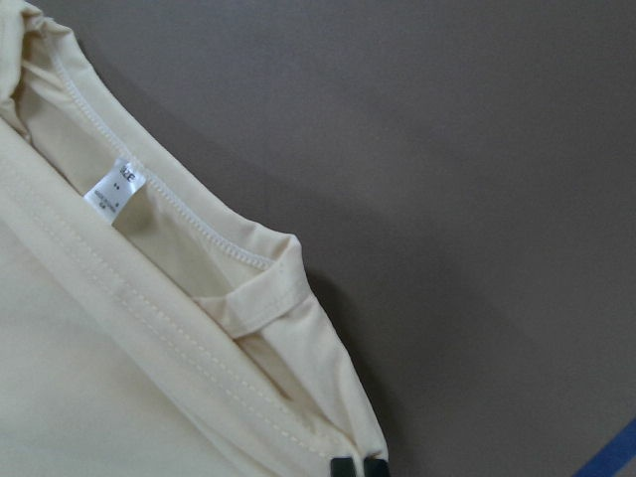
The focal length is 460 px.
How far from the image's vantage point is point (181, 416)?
192 mm

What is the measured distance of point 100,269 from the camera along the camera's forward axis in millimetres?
195

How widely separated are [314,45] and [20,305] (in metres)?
0.18

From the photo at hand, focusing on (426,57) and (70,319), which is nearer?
(426,57)

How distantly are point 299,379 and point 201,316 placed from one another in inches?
1.87

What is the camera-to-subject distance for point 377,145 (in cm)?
19.6

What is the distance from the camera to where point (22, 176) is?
0.680ft

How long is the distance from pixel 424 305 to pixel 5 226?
0.20 meters

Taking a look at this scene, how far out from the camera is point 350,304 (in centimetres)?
19.9

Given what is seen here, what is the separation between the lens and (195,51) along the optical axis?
0.21 metres

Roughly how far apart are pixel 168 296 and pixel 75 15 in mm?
147

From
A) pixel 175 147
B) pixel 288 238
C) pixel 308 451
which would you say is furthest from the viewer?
pixel 175 147

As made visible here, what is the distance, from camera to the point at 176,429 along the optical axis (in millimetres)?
193

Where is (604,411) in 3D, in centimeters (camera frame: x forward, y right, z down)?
(18.1, 11.3, 6.9)

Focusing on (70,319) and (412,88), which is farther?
(70,319)

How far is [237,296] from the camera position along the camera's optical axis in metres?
0.18

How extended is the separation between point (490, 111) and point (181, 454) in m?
0.19

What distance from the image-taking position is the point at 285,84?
20.3 centimetres

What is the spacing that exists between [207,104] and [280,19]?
0.05 m

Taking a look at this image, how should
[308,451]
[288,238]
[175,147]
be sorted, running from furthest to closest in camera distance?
[175,147] > [288,238] > [308,451]

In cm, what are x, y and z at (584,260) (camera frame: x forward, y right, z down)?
(18.1, 10.5, 0.9)

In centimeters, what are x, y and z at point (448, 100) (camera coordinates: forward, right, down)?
(19.0, 5.4, -5.6)
